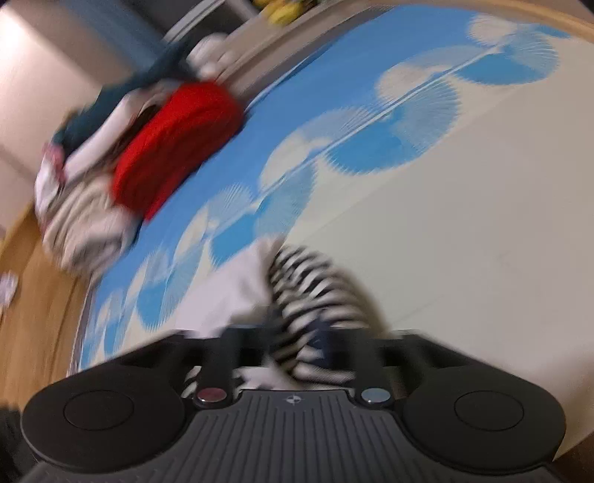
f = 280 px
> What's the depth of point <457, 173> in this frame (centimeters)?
29.8 centimeters
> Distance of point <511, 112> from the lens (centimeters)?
27.6 centimeters
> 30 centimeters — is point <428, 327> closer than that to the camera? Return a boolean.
True
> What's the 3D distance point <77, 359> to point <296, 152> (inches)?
49.0 inches
